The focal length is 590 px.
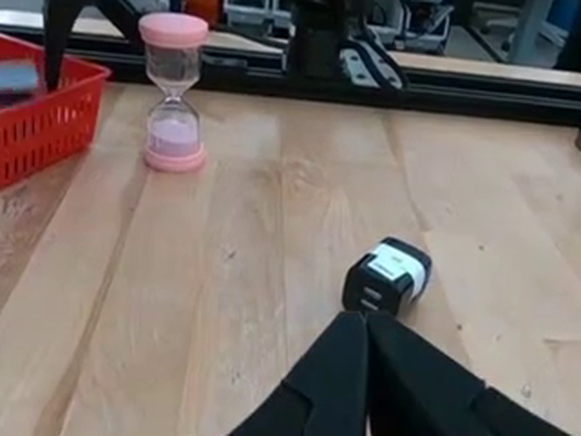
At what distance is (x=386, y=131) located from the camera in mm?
523

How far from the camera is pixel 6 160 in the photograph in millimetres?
368

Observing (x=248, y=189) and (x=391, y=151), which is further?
(x=391, y=151)

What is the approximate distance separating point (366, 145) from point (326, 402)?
437 mm

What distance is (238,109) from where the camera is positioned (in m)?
0.525

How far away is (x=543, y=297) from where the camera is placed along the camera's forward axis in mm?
344

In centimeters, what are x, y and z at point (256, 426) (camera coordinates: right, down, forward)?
(-0.4, 2.3, 6.4)

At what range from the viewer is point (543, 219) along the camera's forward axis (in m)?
0.423

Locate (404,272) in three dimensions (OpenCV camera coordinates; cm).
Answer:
(5.8, 2.8, 29.8)

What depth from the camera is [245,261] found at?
13.56 inches

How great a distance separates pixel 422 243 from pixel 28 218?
0.244 meters

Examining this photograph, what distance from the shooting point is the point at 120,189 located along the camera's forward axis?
394 millimetres

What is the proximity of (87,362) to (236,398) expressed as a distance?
0.070 m

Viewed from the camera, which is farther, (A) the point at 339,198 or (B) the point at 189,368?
(A) the point at 339,198

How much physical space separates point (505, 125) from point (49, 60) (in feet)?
1.342

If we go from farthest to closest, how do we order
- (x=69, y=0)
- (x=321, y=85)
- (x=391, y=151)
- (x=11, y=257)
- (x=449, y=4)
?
(x=449, y=4)
(x=321, y=85)
(x=391, y=151)
(x=69, y=0)
(x=11, y=257)

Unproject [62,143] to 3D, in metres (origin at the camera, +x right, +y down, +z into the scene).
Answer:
(-0.155, -0.050, 0.405)

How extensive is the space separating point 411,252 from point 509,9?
11.696 ft

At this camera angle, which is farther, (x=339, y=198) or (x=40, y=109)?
(x=339, y=198)

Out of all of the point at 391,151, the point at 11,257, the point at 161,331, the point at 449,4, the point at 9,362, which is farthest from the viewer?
the point at 449,4

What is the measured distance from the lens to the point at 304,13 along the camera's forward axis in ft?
1.752

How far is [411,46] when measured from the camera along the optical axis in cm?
204.8

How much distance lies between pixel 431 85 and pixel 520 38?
6.789ft
